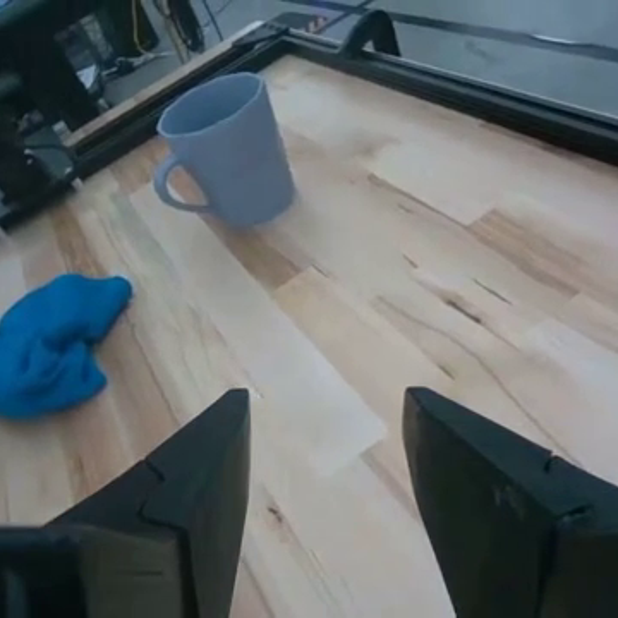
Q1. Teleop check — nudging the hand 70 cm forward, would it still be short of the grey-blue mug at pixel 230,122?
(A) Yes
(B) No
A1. (B) No

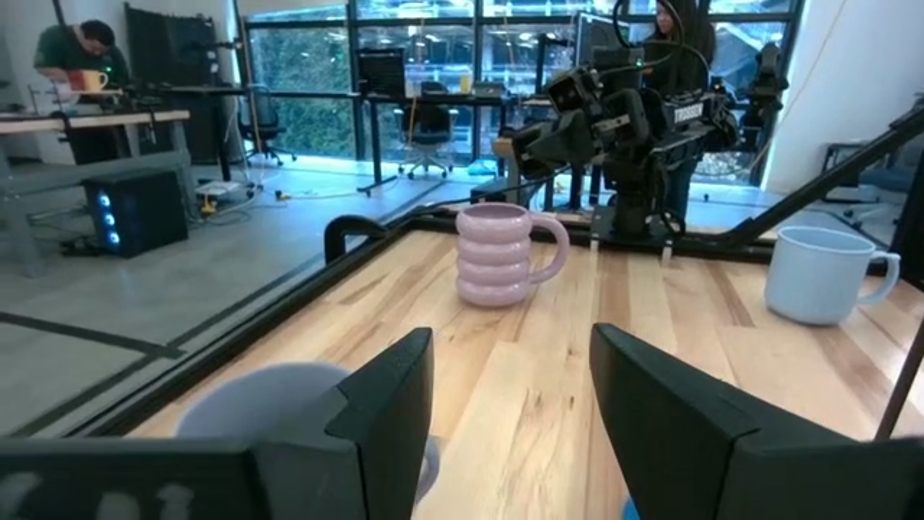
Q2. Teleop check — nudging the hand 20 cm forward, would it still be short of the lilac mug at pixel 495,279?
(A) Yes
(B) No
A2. (A) Yes

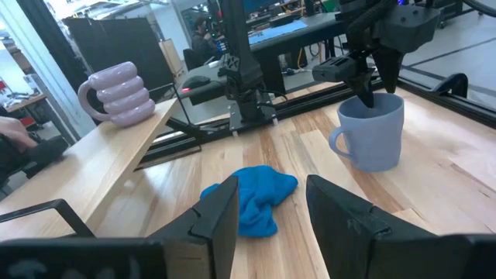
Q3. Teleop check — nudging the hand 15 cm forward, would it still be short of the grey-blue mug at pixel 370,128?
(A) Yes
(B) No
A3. (A) Yes

